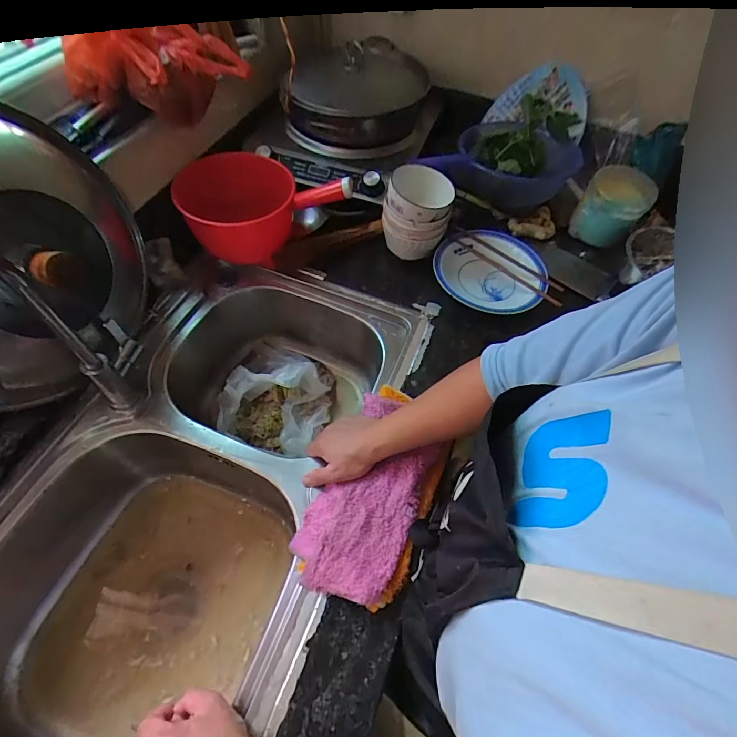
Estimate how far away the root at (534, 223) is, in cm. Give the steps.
Edges: (508, 230), (551, 213)
Physical size ≈ 9.3 cm
Apparent size = √((551 − 508)² + (230 − 213)²) = 46 px
Focal length ≈ 400 px
Distance = focal length × physical size ÷ apparent size = 400 × 9.3 ÷ 46 = 80.9 cm
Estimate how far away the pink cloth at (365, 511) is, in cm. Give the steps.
Edges: (410, 398), (317, 592)
Physical size ≈ 27.8 cm
Apparent size = √((410 − 317)² + (592 − 398)²) = 215 px
Distance = focal length × physical size ÷ apparent size = 400 × 27.8 ÷ 215 = 51.7 cm
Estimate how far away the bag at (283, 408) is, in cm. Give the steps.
Edges: (227, 377), (329, 422)
Physical size ≈ 20.4 cm
Apparent size = √((329 − 227)² + (422 − 377)²) = 111 px
Distance = focal length × physical size ÷ apparent size = 400 × 20.4 ÷ 111 = 73.5 cm
